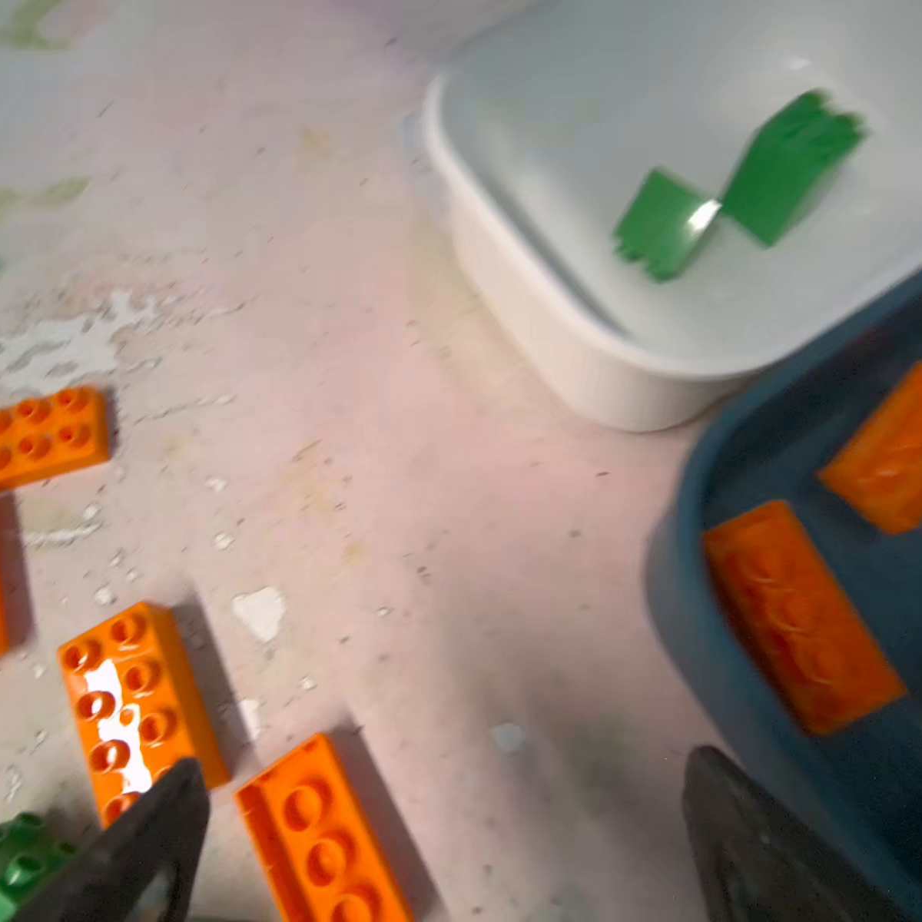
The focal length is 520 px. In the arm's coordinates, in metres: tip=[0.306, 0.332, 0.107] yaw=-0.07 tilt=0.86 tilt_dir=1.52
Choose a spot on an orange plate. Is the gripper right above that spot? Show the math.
Orange plate: pixel (332, 881)
Spot straight below the gripper: (441, 744)
Error right in the image ≈ -0.034 m
Error up in the image ≈ -0.035 m
Image right, in the arm's axes = (cos(yaw), sin(yaw)) = (cos(-0.07), sin(-0.07)) = (0.998, -0.070)
Image up, in the arm's axes = (-sin(yaw), cos(yaw)) = (0.070, 0.998)
Move = error right × image right + error up × image up = -0.034 × (0.998, -0.070) + (-0.035) × (0.070, 0.998) = (-0.036, -0.033) m
New position = tip + move = (0.306, 0.332) + (-0.036, -0.033) = (0.270, 0.299) m
Distance to move = √((-0.036)² + (-0.033)²) = 0.049 m
Lined up (within 0.02 m)? 0.049 ≥ 0.02, so no
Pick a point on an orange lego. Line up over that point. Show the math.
Orange lego: pixel (814, 648)
Spot straight below the gripper: (441, 744)
Error right in the image ≈ 0.121 m
Error up in the image ≈ 0.028 m
Image right, in the arm's axes = (cos(yaw), sin(yaw)) = (cos(-0.07), sin(-0.07)) = (0.998, -0.070)
Image up, in the arm's axes = (-sin(yaw), cos(yaw)) = (0.070, 0.998)
Move = error right × image right + error up × image up = 0.121 × (0.998, -0.070) + 0.028 × (0.070, 0.998) = (0.123, 0.019) m
New position = tip + move = (0.306, 0.332) + (0.123, 0.019) = (0.429, 0.351) m
Distance to move = √(0.123² + 0.019²) = 0.124 m
Already lined up (within 0.02 m)? 0.124 ≥ 0.02, so no
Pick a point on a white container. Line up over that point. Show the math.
White container: pixel (598, 91)
Spot straight below the gripper: (441, 744)
Error right in the image ≈ 0.077 m
Error up in the image ≈ 0.263 m
Image right, in the arm's axes = (cos(yaw), sin(yaw)) = (cos(-0.07), sin(-0.07)) = (0.998, -0.070)
Image up, in the arm's axes = (-sin(yaw), cos(yaw)) = (0.070, 0.998)
Move = error right × image right + error up × image up = 0.077 × (0.998, -0.070) + 0.263 × (0.070, 0.998) = (0.095, 0.257) m
New position = tip + move = (0.306, 0.332) + (0.095, 0.257) = (0.401, 0.589) m
Distance to move = √(0.095² + 0.257²) = 0.274 m
Already lined up (within 0.02 m)? 0.274 ≥ 0.02, so no
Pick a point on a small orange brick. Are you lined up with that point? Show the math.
Small orange brick: pixel (45, 436)
Spot straight below the gripper: (441, 744)
Error right in the image ≈ -0.163 m
Error up in the image ≈ 0.109 m
Image right, in the arm's axes = (cos(yaw), sin(yaw)) = (cos(-0.07), sin(-0.07)) = (0.998, -0.070)
Image up, in the arm's axes = (-sin(yaw), cos(yaw)) = (0.070, 0.998)
Move = error right × image right + error up × image up = -0.163 × (0.998, -0.070) + 0.109 × (0.070, 0.998) = (-0.155, 0.120) m
New position = tip + move = (0.306, 0.332) + (-0.155, 0.120) = (0.151, 0.452) m
Distance to move = √((-0.155)² + 0.120²) = 0.196 m
Lined up (within 0.02 m)? 0.196 ≥ 0.02, so no
